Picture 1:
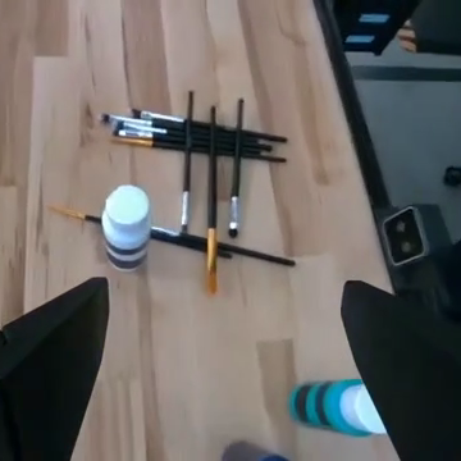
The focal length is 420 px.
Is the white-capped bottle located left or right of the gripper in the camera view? left
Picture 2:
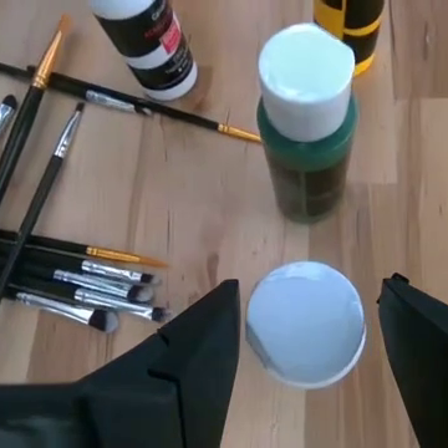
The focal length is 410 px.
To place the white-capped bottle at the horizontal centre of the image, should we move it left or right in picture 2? left
